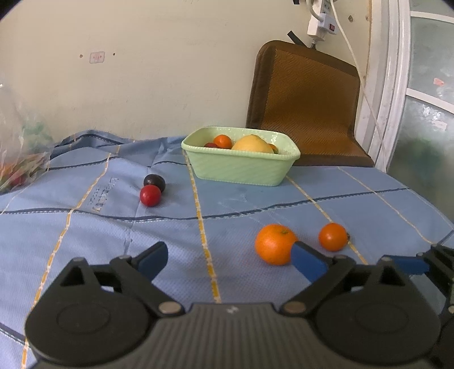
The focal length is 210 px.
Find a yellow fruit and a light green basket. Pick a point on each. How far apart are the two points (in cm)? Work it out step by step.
Yellow fruit: at (251, 142), depth ≈ 28.9 cm
Light green basket: at (215, 164), depth ≈ 28.8 cm
Gap across the image ≈ 5.9 cm
Depth gap = 28.9 − 28.8 = 0.1 cm
Total distance = √(gap across the image² + depth gap²) = √(5.9² + 0.1²) = 5.9 cm
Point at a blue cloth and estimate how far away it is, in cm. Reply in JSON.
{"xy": [107, 223], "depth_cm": 19.2}
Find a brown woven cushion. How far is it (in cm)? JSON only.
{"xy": [305, 92], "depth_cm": 45.8}
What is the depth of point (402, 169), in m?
0.48
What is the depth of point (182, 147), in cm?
28.0
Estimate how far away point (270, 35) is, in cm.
38.1
